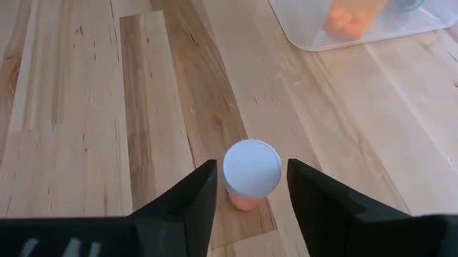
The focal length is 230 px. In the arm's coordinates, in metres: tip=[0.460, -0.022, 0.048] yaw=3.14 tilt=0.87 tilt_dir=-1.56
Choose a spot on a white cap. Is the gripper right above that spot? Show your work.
White cap: at (251, 170)
Spot straight below the gripper: (257, 167)
Gap right in the picture ≈ -0.004 m
Gap up in the picture ≈ -0.004 m
Picture right, in the arm's axes = (cos(yaw), sin(yaw)) = (cos(3.14), sin(3.14)) = (-1.000, 0.002)
Picture up, in the arm's axes = (-sin(yaw), cos(yaw)) = (-0.002, -1.000)
Move = gap right × picture right + gap up × picture up = -0.004 × (-1.000, 0.002) + (-0.004) × (-0.002, -1.000) = (0.004, 0.004) m
Goal = tip + move = (0.460, -0.022) + (0.004, 0.004) = (0.464, -0.018) m
Length of the move = √(0.004² + 0.004²) = 0.006 m
Lined up (within 0.02 m)? 0.006 < 0.02, so yes
